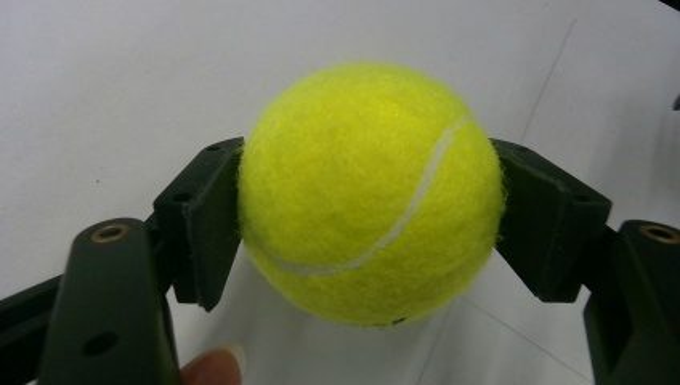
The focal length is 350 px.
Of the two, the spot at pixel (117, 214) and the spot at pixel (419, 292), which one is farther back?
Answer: the spot at pixel (117, 214)
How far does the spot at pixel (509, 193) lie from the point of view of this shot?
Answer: 9 centimeters
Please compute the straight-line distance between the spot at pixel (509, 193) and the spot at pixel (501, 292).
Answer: 6 centimeters
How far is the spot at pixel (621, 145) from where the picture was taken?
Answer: 18 centimeters
